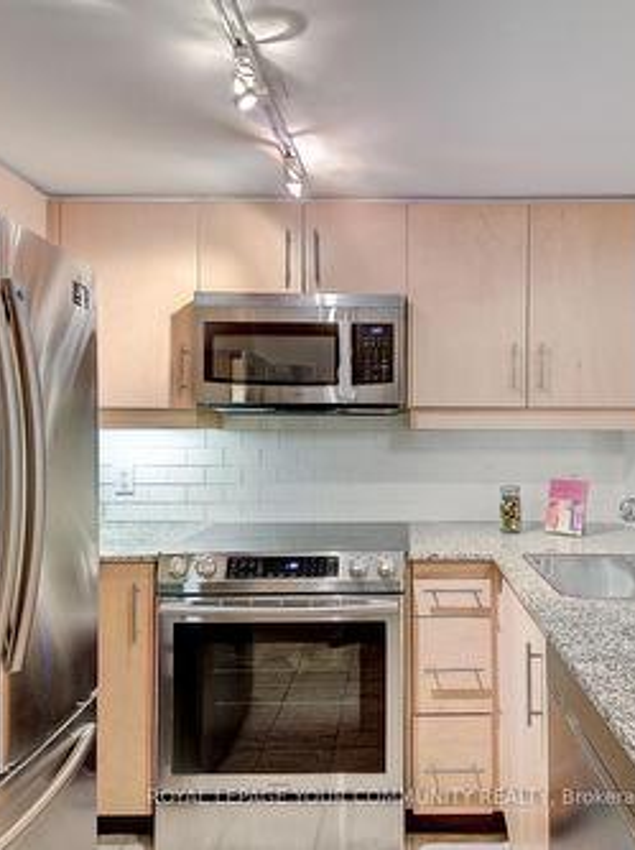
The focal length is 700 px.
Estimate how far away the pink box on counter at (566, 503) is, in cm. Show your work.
Opposite edges: (565, 477), (565, 535)
Actual size ≈ 22.3 cm
Size in the image = 535 − 477 = 58 px
Distance = focal length × actual size ÷ size in the image = 700 × 22.3 ÷ 58 = 269.1 cm
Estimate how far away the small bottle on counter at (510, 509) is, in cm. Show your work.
Opposite edges: (510, 485), (510, 533)
Actual size ≈ 18.9 cm
Size in the image = 533 − 485 = 48 px
Distance = focal length × actual size ÷ size in the image = 700 × 18.9 ÷ 48 = 275.6 cm
